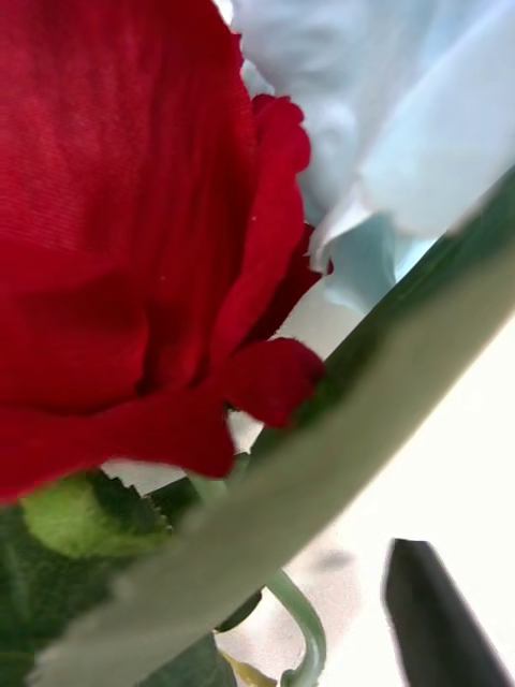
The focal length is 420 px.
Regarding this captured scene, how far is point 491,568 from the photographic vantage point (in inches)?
4.79

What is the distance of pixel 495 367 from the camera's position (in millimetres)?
117

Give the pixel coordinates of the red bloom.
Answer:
(129,246)

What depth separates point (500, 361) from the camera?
0.385ft

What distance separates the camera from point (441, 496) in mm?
118

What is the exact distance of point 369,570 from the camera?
0.12 metres

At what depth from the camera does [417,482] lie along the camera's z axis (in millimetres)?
116

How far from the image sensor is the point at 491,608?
122mm

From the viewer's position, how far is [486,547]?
0.12 meters
